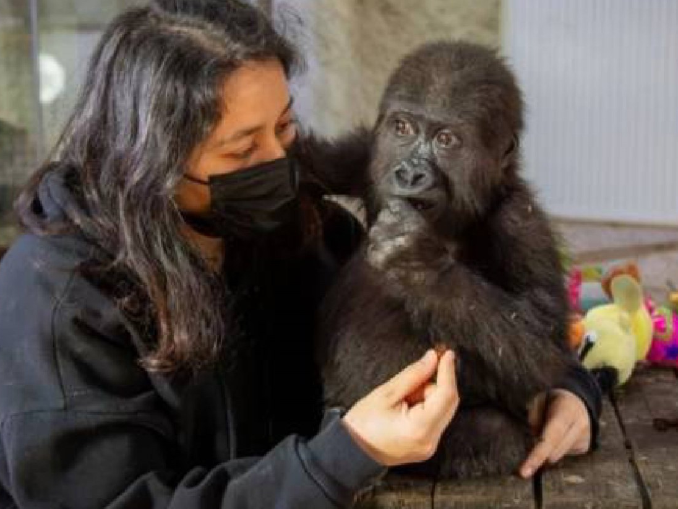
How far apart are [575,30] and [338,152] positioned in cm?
317

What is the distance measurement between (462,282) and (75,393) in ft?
1.73

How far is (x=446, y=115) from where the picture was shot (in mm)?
1768

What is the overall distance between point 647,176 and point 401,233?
11.7 feet

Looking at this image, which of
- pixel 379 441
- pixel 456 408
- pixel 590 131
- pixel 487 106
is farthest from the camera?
pixel 590 131

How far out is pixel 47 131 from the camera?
13.5 ft

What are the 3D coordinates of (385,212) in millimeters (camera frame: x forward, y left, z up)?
(1538, -62, 57)

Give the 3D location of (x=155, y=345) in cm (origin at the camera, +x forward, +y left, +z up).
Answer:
(133, 21, -11)

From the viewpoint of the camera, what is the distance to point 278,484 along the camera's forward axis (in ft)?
3.93

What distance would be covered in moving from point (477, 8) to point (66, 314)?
3862mm

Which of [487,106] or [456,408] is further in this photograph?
[487,106]

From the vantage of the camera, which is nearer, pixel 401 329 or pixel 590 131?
pixel 401 329

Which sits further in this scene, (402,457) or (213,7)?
(213,7)

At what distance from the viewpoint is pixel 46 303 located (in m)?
1.28

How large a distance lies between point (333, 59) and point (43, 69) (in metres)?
1.08

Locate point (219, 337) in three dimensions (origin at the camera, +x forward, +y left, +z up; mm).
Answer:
(1364, 143, -100)

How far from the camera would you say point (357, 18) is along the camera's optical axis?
4582 mm

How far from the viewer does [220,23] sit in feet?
4.64

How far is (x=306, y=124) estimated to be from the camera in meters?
4.04

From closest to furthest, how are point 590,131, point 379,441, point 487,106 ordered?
point 379,441 < point 487,106 < point 590,131

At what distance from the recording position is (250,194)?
1.45 metres

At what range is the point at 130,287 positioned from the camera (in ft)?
4.41

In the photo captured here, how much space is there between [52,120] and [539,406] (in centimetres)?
278
